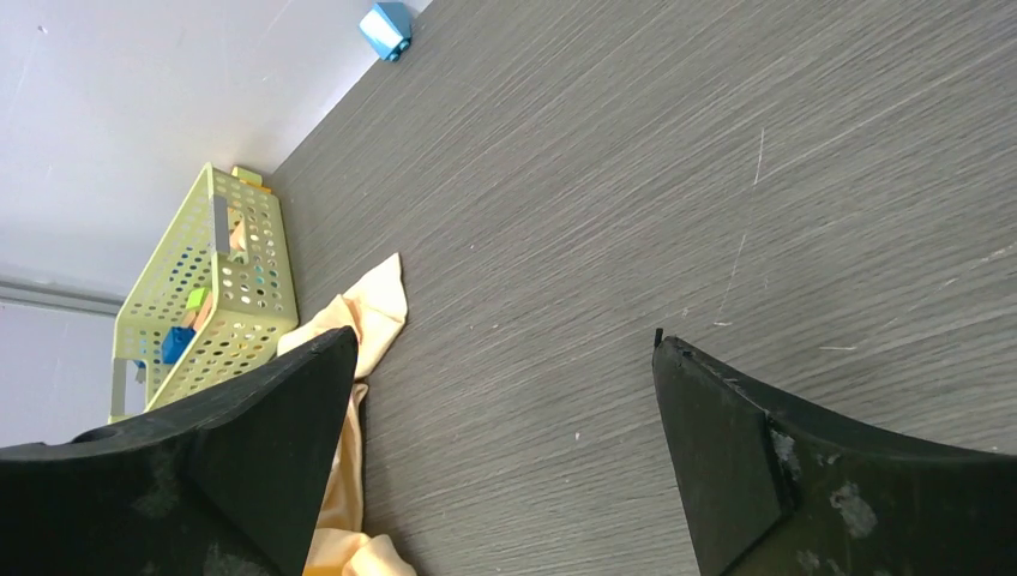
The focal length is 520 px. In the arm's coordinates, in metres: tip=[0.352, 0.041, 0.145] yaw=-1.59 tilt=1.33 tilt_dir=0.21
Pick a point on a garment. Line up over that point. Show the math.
Garment: pixel (348, 552)
Going straight down, the gripper lands at: (693, 400)
Gap right in the image ≈ -0.229 m
Gap up in the image ≈ -0.079 m
Image right, in the arm's axes = (cos(yaw), sin(yaw)) = (cos(-1.59), sin(-1.59)) = (-0.019, -1.000)
Image up, in the arm's axes = (-sin(yaw), cos(yaw)) = (1.000, -0.019)
Move = gap right × image right + gap up × image up = -0.229 × (-0.019, -1.000) + (-0.079) × (1.000, -0.019) = (-0.075, 0.231) m
Goal = tip + move = (0.352, 0.041) + (-0.075, 0.231) = (0.277, 0.272) m
Length of the move = √((-0.075)² + 0.231²) = 0.243 m
Lined up already (within 0.02 m)? 0.243 ≥ 0.02, so no
